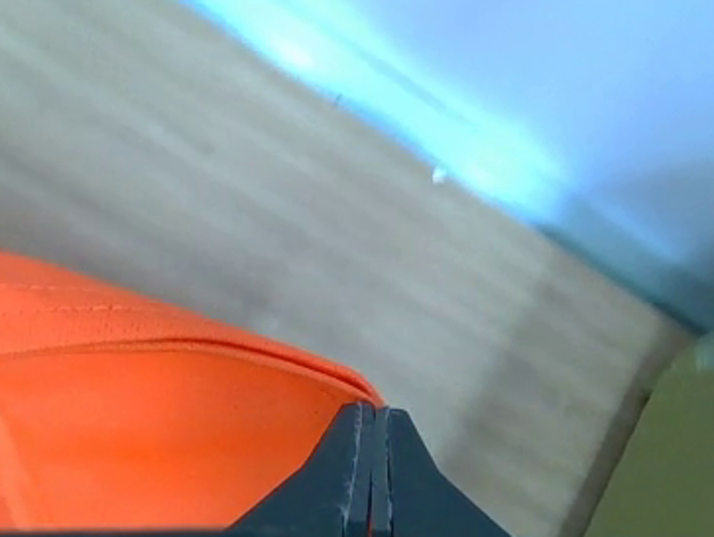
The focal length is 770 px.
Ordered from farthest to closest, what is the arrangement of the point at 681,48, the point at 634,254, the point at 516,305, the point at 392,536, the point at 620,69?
the point at 634,254 → the point at 516,305 → the point at 620,69 → the point at 681,48 → the point at 392,536

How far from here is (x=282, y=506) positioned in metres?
0.092

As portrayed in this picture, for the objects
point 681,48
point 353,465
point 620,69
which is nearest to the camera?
point 353,465

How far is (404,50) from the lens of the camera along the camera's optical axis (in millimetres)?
369

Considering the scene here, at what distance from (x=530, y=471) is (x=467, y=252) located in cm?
10.5

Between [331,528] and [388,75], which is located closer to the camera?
[331,528]

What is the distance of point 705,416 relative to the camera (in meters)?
0.295

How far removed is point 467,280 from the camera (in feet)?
1.169

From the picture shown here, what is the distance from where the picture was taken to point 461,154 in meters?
0.384

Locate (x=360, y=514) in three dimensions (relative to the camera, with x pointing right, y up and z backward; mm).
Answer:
(0, -29, -89)

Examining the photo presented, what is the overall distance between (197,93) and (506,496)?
22.3 cm

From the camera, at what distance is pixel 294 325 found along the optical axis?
1.077 feet

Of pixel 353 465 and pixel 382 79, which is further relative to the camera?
pixel 382 79

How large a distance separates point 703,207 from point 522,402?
127 mm

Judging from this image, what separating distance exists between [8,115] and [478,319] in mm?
215

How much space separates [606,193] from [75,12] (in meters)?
0.258

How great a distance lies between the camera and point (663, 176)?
1.169 ft

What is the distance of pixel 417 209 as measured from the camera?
35.7 centimetres

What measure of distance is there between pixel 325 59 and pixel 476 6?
0.081 metres

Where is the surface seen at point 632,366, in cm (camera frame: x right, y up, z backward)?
(13.6, -4.9, -37.3)

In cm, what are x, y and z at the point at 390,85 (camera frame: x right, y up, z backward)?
(1.7, 8.8, -38.1)

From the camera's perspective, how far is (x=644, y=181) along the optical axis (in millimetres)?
367
